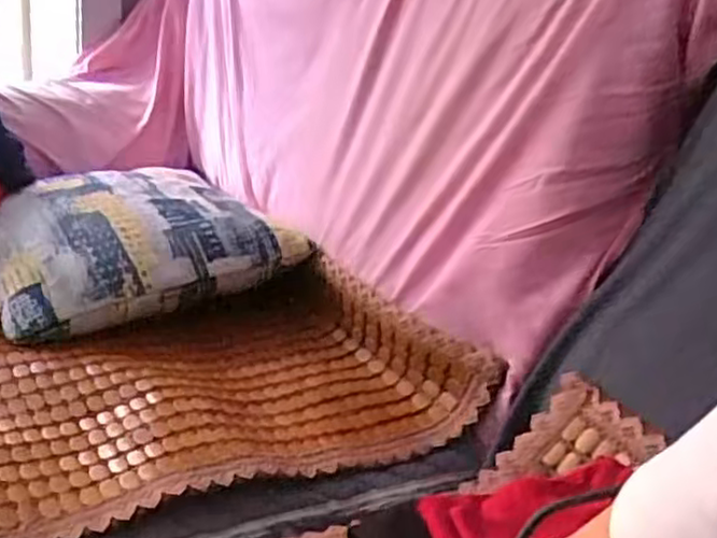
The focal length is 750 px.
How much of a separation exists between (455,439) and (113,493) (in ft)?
1.236

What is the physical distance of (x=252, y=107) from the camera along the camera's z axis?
1.102 m

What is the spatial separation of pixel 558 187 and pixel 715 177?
130 millimetres

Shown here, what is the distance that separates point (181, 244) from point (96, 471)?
1.231 ft

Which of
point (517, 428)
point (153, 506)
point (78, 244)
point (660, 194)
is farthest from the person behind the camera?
point (78, 244)

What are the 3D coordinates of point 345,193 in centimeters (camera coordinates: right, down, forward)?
(-2.3, -9.8, 104.1)

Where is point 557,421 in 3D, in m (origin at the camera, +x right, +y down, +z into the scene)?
(0.184, 0.147, 0.742)

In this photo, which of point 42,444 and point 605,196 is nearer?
point 42,444

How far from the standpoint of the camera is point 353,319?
97.5cm

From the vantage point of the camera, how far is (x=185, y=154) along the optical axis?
127.8 centimetres

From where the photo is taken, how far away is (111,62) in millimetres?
1345

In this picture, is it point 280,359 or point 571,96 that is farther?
point 280,359

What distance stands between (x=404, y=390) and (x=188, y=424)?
276mm

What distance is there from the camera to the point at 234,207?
107.8cm

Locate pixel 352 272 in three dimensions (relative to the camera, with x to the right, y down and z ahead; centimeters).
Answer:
(-1.1, 0.8, 98.6)

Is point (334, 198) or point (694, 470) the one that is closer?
point (694, 470)

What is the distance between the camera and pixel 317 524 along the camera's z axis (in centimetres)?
70.9

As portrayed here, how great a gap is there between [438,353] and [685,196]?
0.286m

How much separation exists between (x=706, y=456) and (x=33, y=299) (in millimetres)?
771

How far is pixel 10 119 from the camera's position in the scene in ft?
3.820

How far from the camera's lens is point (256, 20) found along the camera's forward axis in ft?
3.585

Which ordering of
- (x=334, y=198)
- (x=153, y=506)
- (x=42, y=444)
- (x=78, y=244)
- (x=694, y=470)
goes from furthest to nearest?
1. (x=334, y=198)
2. (x=78, y=244)
3. (x=42, y=444)
4. (x=153, y=506)
5. (x=694, y=470)

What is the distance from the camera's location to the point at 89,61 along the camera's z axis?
1.348m
